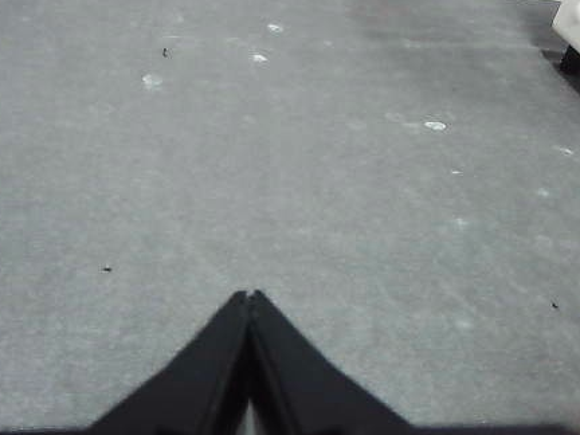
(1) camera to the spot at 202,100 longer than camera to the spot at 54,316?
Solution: Yes.
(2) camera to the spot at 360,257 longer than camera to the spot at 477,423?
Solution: Yes.
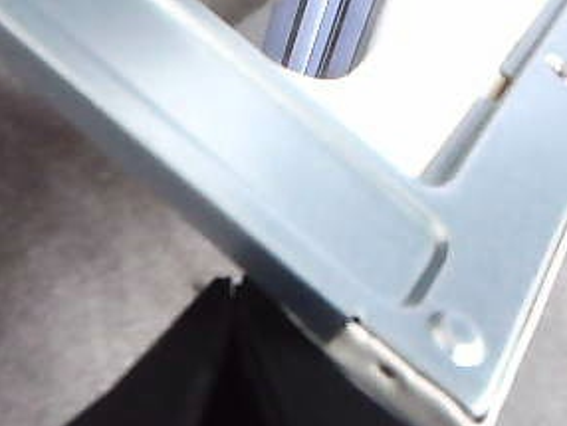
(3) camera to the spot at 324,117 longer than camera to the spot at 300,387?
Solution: Yes.
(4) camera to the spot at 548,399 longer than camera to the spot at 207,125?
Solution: Yes.
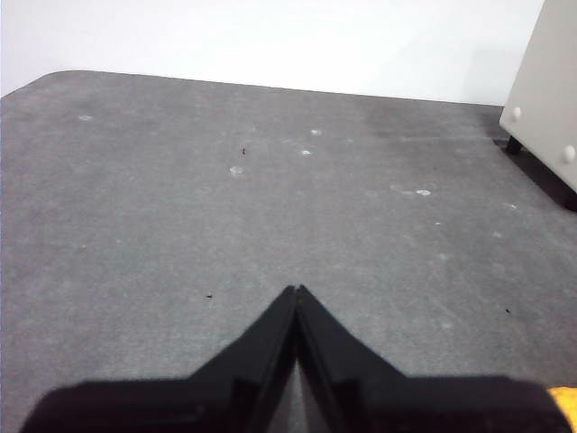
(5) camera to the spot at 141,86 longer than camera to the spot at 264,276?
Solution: Yes.
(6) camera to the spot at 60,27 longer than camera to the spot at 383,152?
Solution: Yes.
